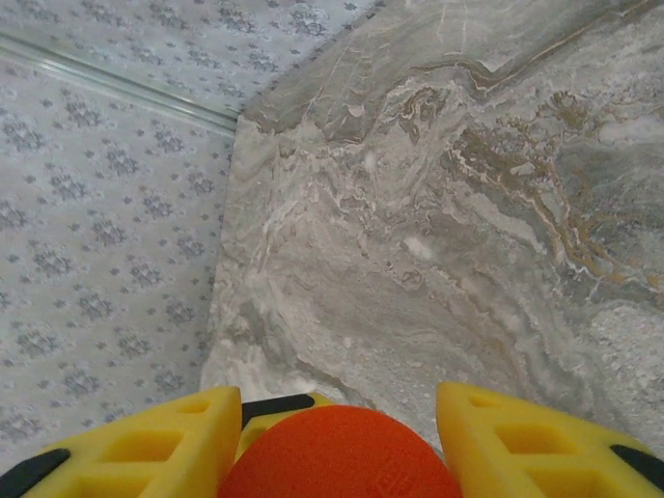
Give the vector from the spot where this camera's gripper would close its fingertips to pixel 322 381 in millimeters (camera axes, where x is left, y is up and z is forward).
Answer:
(12, -94, 303)

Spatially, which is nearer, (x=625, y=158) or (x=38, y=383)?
(x=625, y=158)

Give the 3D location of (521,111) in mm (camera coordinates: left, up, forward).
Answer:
(-126, 93, 270)

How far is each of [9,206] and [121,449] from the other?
0.655 m

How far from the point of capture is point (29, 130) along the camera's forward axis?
1.906ft

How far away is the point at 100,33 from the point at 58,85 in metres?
0.122

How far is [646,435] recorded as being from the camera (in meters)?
0.190

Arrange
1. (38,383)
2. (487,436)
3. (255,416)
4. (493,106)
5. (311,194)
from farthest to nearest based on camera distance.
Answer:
(38,383) > (311,194) > (493,106) > (255,416) > (487,436)

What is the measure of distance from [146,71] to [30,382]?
19.42 inches

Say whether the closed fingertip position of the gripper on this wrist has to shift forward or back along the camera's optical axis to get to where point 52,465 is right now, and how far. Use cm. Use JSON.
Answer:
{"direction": "back", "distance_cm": 3.3}

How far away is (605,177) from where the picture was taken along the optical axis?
22.2cm

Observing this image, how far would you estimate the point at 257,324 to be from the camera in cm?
52.1

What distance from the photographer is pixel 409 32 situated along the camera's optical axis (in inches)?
14.80

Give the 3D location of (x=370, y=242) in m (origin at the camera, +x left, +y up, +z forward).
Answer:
(-0.034, 0.007, 0.371)

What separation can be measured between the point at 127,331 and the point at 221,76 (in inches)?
16.96

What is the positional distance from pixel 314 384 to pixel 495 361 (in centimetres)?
20.2

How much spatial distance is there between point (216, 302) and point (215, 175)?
24.1 cm

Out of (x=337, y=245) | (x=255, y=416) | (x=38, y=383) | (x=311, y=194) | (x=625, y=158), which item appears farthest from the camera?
(x=38, y=383)

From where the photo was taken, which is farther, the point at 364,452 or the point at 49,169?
the point at 49,169

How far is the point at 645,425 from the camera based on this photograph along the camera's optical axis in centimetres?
19.1

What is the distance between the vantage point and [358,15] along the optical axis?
44.9 cm

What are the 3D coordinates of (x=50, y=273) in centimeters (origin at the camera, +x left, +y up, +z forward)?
(41.7, -3.5, 59.1)

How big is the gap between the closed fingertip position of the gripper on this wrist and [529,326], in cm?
19.0

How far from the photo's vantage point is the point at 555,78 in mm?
255

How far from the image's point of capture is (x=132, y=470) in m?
0.059

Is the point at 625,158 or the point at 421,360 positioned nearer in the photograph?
the point at 625,158

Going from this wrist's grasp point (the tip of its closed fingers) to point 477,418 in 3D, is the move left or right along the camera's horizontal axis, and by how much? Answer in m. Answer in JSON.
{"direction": "right", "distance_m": 0.025}
